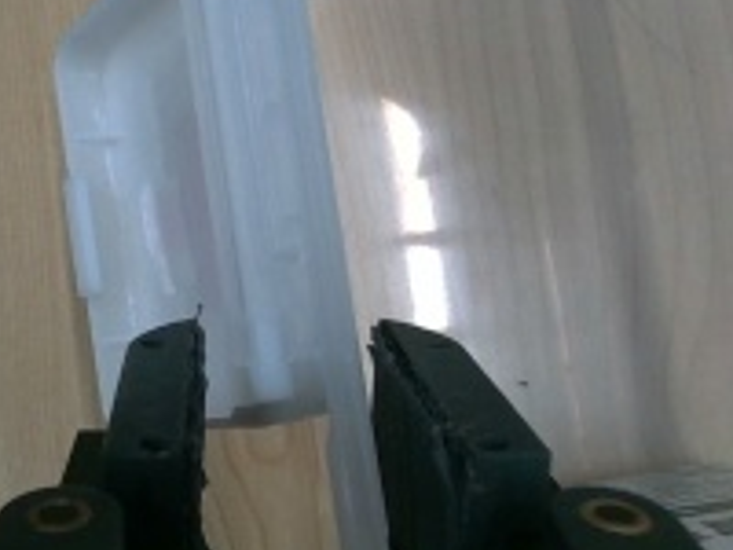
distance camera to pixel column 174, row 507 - 7 centimeters.
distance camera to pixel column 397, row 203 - 19 centimeters.
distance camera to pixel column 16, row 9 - 18 centimeters.
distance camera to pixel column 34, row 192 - 18 centimeters.
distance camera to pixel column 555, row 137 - 19 centimeters.
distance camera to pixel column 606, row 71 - 20 centimeters.
